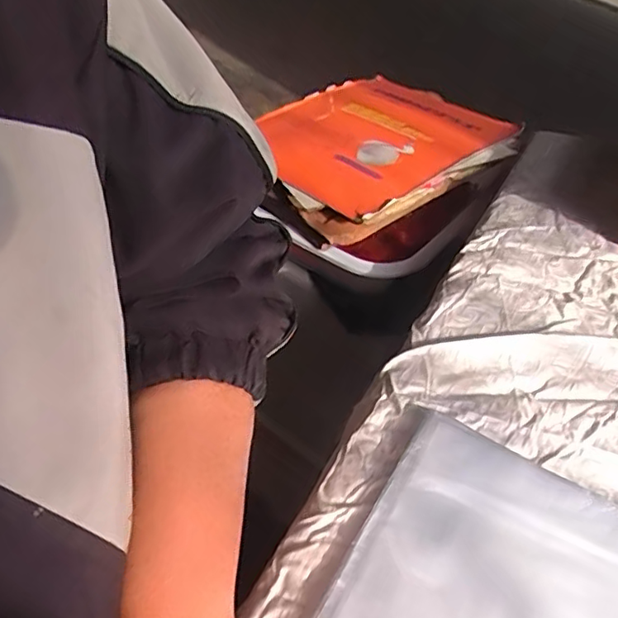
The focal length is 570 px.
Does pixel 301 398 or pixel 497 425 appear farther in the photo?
pixel 301 398

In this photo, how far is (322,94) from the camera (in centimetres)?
75.8

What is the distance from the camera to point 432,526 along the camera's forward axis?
0.319 metres

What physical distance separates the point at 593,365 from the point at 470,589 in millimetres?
200

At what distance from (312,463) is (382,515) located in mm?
469

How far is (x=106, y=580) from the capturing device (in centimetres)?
20.8

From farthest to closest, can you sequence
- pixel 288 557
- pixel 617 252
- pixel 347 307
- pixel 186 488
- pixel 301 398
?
pixel 301 398
pixel 347 307
pixel 617 252
pixel 288 557
pixel 186 488

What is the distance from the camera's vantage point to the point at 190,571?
245 mm

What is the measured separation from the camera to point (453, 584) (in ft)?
0.979

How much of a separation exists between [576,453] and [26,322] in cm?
32.4

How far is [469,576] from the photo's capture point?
301 mm

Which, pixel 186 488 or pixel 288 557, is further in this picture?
pixel 288 557

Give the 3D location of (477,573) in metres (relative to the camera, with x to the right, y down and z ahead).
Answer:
(0.089, 0.140, 0.302)

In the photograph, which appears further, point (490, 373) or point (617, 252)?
point (617, 252)

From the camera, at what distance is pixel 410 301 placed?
23.39 inches

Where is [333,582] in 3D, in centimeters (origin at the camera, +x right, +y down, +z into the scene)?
(1.3, 14.1, 29.5)

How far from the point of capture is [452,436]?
355mm

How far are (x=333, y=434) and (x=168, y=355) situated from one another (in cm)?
50.4

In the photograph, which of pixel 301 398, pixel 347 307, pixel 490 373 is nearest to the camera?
pixel 490 373

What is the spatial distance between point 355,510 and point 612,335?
0.250 meters

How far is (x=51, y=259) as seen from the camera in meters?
0.184

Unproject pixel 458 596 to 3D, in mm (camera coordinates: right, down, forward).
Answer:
(77, 148, 294)

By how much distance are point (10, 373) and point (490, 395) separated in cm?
30.7
